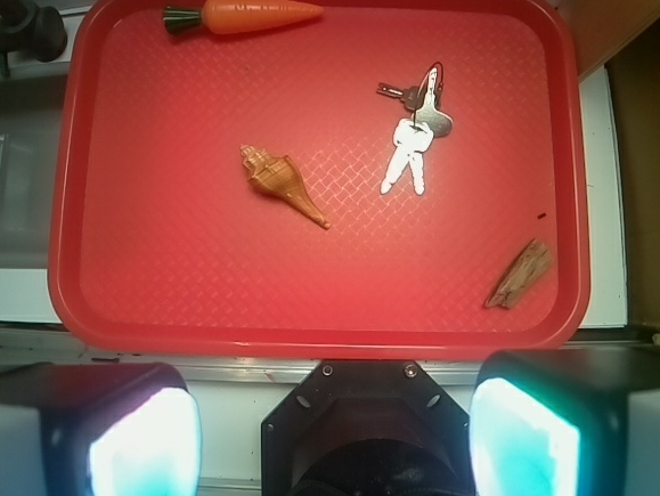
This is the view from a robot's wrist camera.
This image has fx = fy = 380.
[INFO] range to pixel (x=575, y=111): 29.4 centimeters
[INFO] tray pixel: (x=318, y=339)
[INFO] wood chip (x, y): (x=520, y=275)
[INFO] more distant: pixel (x=449, y=115) or pixel (x=326, y=391): Pixel (x=449, y=115)
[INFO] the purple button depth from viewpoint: Not in the image
